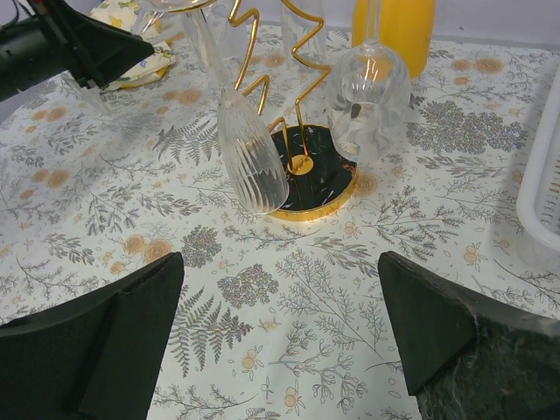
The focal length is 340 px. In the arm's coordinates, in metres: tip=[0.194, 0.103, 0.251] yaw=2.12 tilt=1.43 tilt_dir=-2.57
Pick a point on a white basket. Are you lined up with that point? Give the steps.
White basket: at (547, 241)
Spot straight below the gripper: (326, 355)
Gap right in the picture ≈ 0.191 m
Gap up in the picture ≈ 0.063 m
Picture right, in the arm's axes = (cos(yaw), sin(yaw)) = (cos(2.12), sin(2.12)) = (-0.522, 0.853)
Picture up, in the arm's axes = (-sin(yaw), cos(yaw)) = (-0.853, -0.522)
Move = gap right × picture right + gap up × picture up = 0.191 × (-0.522, 0.853) + 0.063 × (-0.853, -0.522) = (-0.153, 0.130) m
New position = tip + move = (0.194, 0.103) + (-0.153, 0.130) = (0.041, 0.233) m
Length of the move = √((-0.153)² + 0.130²) = 0.201 m
Lined up (within 0.02 m)? 0.201 ≥ 0.02, so no
